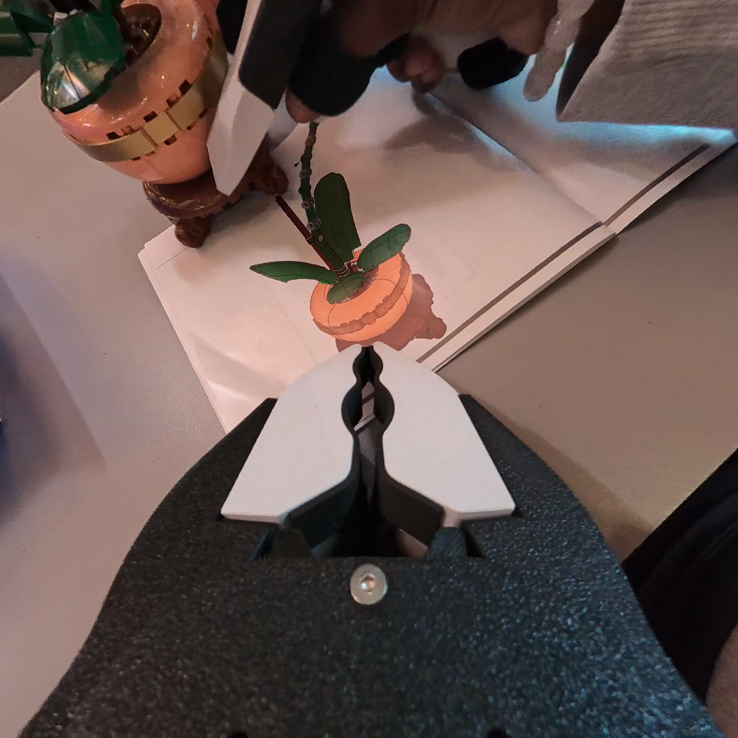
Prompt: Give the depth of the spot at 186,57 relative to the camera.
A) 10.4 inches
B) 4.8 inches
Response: B

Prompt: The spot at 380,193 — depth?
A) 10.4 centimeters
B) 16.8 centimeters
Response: B

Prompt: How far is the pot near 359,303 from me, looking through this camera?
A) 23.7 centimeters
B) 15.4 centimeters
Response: B

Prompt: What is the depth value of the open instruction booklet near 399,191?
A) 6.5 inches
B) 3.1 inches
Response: A

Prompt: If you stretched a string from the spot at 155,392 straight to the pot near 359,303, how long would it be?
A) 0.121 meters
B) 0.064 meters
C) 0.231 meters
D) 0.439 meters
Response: A

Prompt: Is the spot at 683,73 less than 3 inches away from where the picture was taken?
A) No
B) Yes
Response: A

